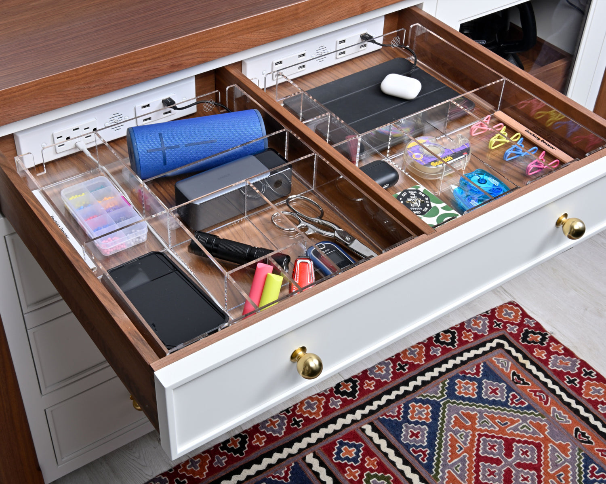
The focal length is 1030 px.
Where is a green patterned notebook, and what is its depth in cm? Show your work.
Position in the image: (426, 206)
Edges: (400, 191), (454, 218)
Apparent size = sqrt((454 - 400)^2 + (218 - 191)^2) = 60 px
Real size: about 8.5 cm
Distance = focal length * real size / apparent size = 1030 * 8.5 / 60 = 145.9 cm
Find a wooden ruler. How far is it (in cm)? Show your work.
Position in the image: (533, 137)
Edges: (494, 113), (571, 161)
Apparent size = sqrt((571 - 494)^2 + (161 - 113)^2) = 91 px
Real size: about 13.8 cm
Distance = focal length * real size / apparent size = 1030 * 13.8 / 91 = 156.2 cm
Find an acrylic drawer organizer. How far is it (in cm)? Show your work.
Position in the image: (237, 228)
Edges: (31, 185), (419, 234)
Apparent size = sqrt((419 - 31)^2 + (234 - 185)^2) = 391 px
Real size: about 54.2 cm
Distance = focal length * real size / apparent size = 1030 * 54.2 / 391 = 142.8 cm
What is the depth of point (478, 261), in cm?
138.3
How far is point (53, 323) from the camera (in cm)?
166.3
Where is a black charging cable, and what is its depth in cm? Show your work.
Position in the image: (174, 106)
Edges: (162, 103), (231, 110)
Apparent size = sqrt((231 - 162)^2 + (110 - 103)^2) = 69 px
Real size: about 10.5 cm
Distance = focal length * real size / apparent size = 1030 * 10.5 / 69 = 156.7 cm
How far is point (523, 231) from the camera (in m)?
1.397
